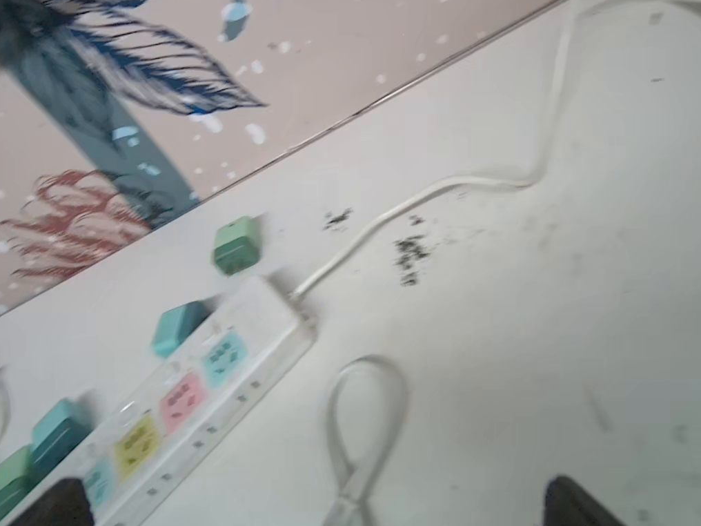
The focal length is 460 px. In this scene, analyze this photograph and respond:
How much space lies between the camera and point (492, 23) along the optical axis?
0.527 m

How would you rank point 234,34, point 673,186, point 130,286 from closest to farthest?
point 673,186, point 234,34, point 130,286

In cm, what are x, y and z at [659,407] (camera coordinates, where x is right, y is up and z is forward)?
(15.1, -6.6, 24.6)

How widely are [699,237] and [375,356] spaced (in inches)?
8.05

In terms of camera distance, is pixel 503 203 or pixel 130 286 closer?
pixel 503 203

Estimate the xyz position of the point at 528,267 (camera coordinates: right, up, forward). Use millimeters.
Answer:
(117, -2, 321)

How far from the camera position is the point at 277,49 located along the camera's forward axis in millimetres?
508

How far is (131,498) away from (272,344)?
13.4 centimetres

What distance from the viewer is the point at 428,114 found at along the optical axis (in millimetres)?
467

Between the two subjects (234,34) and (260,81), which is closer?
(234,34)

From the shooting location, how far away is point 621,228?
0.310 meters

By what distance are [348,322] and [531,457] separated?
0.148 m

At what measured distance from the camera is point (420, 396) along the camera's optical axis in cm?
30.0

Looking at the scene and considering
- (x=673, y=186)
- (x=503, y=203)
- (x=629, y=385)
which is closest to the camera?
(x=629, y=385)

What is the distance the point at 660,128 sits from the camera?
341 millimetres

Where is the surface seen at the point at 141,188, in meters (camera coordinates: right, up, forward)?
(-0.277, 0.092, 0.589)

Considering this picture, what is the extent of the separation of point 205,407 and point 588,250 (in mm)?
275

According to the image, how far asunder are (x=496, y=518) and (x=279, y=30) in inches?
18.21

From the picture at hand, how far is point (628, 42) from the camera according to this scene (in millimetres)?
405

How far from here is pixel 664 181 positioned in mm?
316

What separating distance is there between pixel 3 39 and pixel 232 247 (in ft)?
1.083

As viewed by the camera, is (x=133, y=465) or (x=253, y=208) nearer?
(x=133, y=465)

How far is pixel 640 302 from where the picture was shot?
0.279 meters
